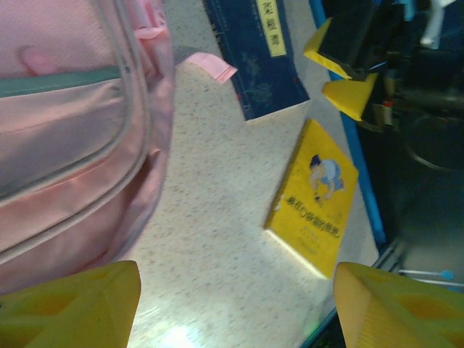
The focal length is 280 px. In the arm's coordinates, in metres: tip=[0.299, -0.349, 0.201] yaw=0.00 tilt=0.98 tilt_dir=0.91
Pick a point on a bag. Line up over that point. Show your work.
Bag: at (65, 130)
Where the gripper would land: (84, 255)
Gap right in the image ~ -0.036 m
Gap up in the image ~ 0.079 m
Image right, in the arm's axes = (cos(yaw), sin(yaw)) = (cos(0.00), sin(0.00)) = (1.000, 0.000)
Image up, in the arm's axes = (-sin(yaw), cos(yaw)) = (0.000, 1.000)
Move = gap right * image right + gap up * image up = -0.036 * (1.000, 0.000) + 0.079 * (0.000, 1.000) = (-0.036, 0.079) m
Target = tip + move = (0.299, -0.349) + (-0.036, 0.079) = (0.263, -0.270) m
Distance to move = sqrt((-0.036)**2 + 0.079**2) = 0.087 m
Lined up before the move (within 0.02 m)? 0.087 >= 0.02, so no
